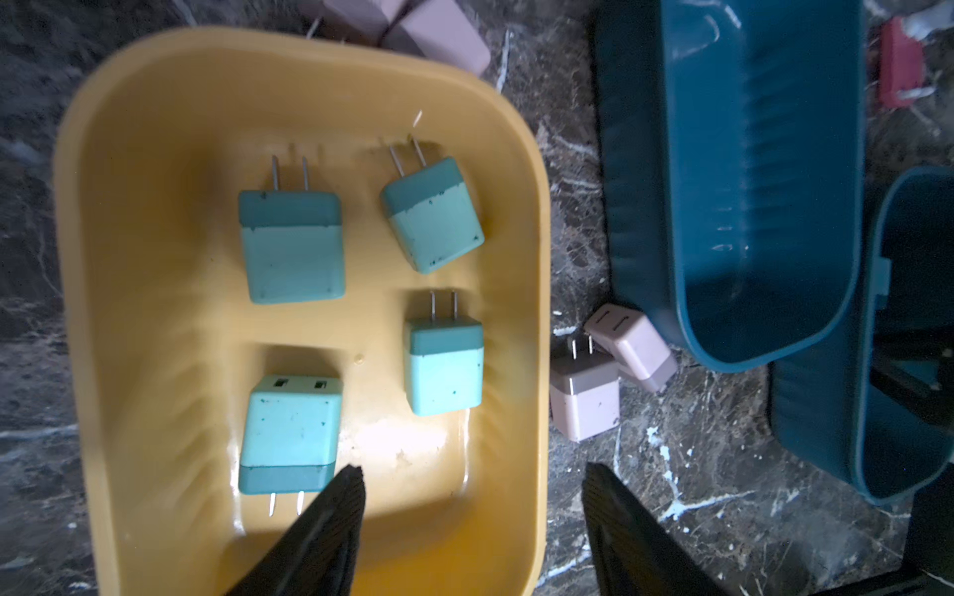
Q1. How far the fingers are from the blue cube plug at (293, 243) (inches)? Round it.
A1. Approx. 5 inches.

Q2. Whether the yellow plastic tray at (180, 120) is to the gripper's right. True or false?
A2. False.

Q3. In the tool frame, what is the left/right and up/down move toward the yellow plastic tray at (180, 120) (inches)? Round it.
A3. Left by 4 inches, then up by 3 inches.

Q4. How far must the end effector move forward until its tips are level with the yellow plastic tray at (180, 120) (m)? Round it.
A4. Approx. 0.08 metres.

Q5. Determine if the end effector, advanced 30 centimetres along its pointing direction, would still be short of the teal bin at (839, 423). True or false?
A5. False.

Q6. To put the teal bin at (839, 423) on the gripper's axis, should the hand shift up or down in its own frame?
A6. Down.

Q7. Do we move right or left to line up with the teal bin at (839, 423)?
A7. Right.

